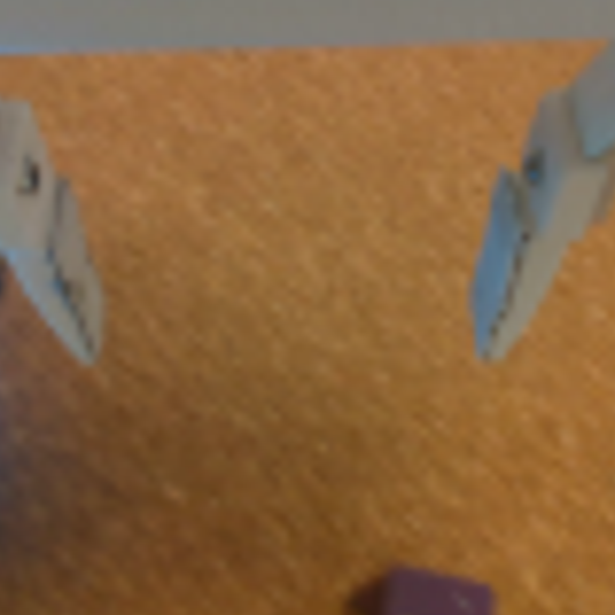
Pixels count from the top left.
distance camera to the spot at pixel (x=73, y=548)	26 cm
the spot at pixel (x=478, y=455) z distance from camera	31 cm
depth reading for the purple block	24 cm
